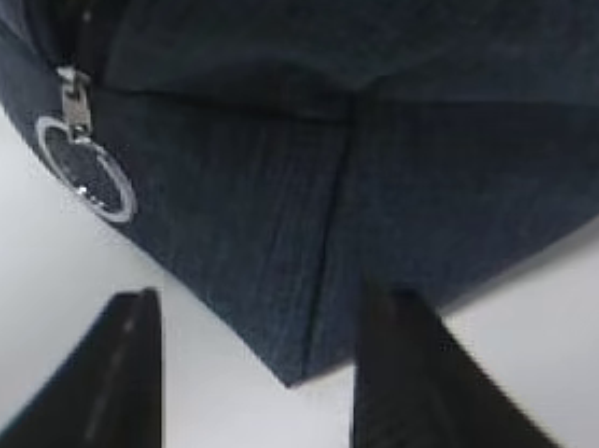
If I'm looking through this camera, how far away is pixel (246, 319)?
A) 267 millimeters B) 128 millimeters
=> A) 267 millimeters
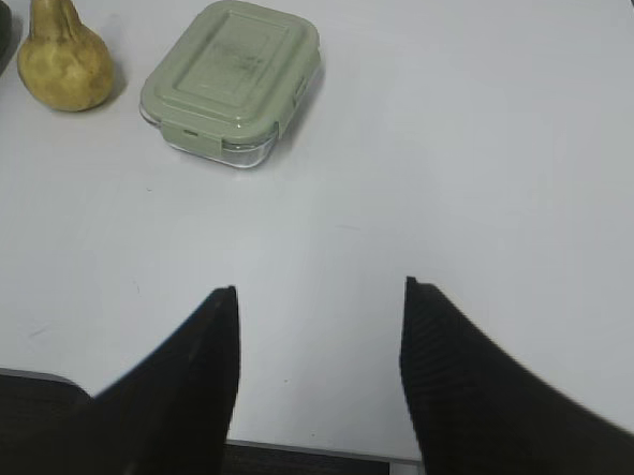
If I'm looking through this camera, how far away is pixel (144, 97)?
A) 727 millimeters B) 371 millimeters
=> B) 371 millimeters
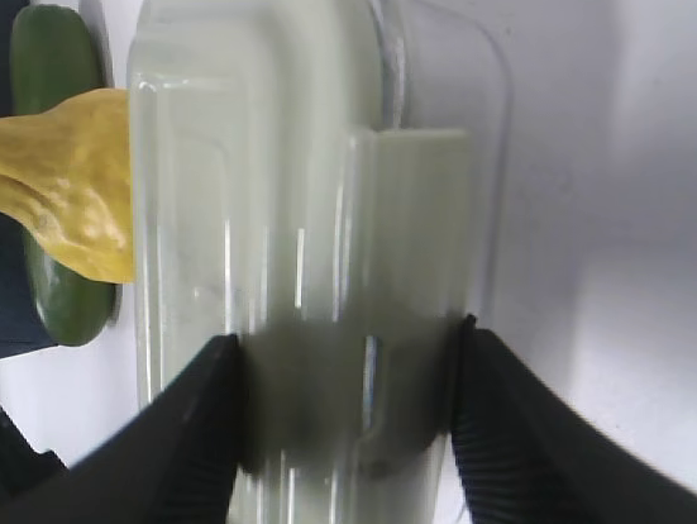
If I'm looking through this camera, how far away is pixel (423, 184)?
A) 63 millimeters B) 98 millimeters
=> B) 98 millimeters
